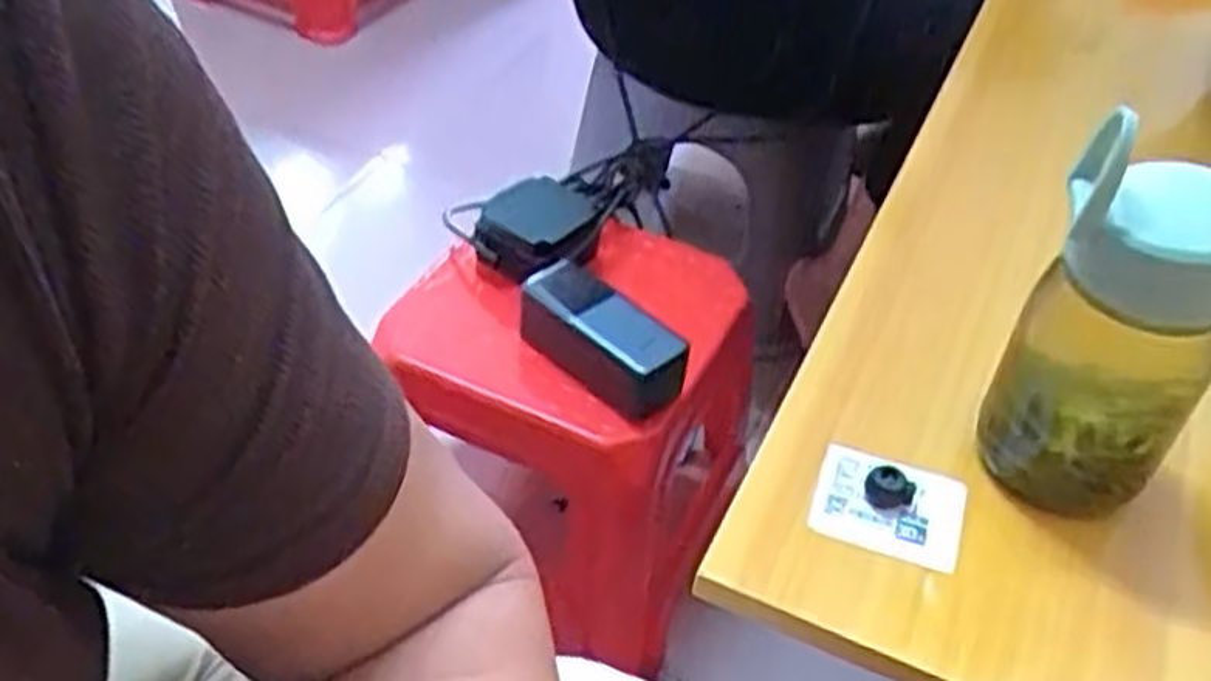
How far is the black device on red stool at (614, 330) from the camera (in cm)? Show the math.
Opposite edges: (524, 281), (677, 396)
Actual size parallel to the image plane ≈ 13.6 cm
Apparent size = √((677 - 524)² + (396 - 281)²) = 191 px
Focal length ≈ 1130 px
Distance = focal length × actual size / apparent size = 1130 × 13.6 / 191 = 80.5 cm
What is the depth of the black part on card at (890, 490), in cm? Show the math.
Opposite edges: (863, 487), (916, 487)
Actual size parallel to the image plane ≈ 2.2 cm
Apparent size = 916 - 863 = 53 px
Distance = focal length × actual size / apparent size = 1130 × 2.2 / 53 = 46.9 cm
